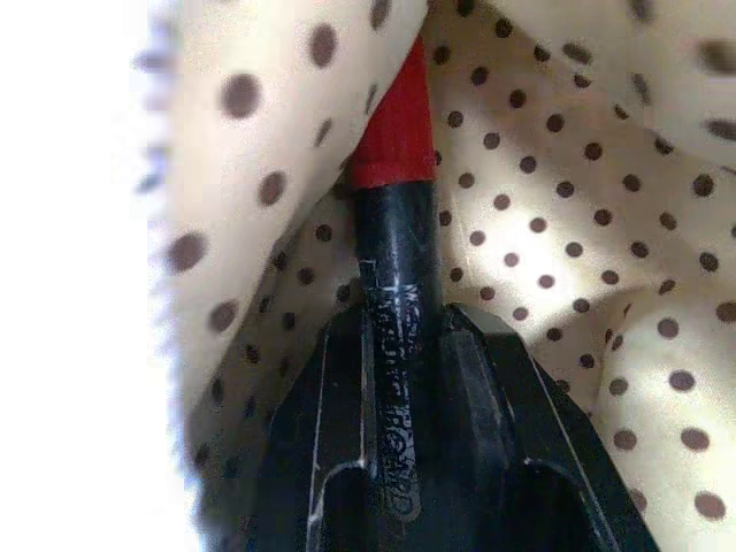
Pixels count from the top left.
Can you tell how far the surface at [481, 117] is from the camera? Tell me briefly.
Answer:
Roughly 95 millimeters from the viewpoint.
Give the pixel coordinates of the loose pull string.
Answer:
I don't see any loose pull string in this image.
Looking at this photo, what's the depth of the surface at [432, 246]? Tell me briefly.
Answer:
86 millimeters, roughly.
